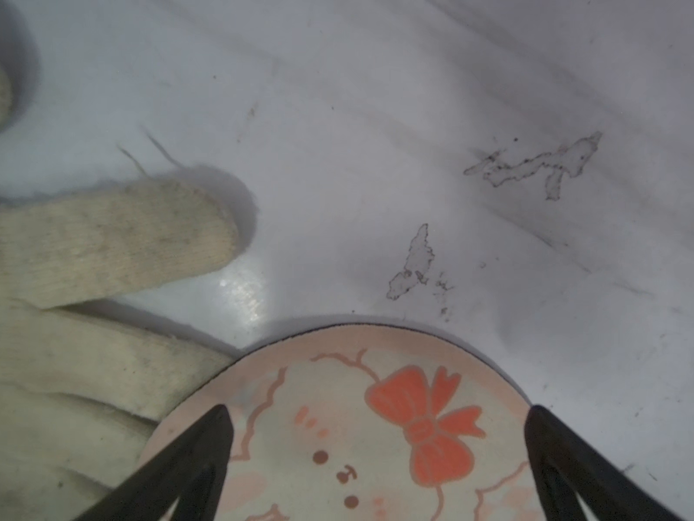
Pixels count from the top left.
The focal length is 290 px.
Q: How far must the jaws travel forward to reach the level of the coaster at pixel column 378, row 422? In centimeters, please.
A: 1.1
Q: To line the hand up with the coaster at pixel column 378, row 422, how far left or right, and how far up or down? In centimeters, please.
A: 0.2 left and 1.5 down
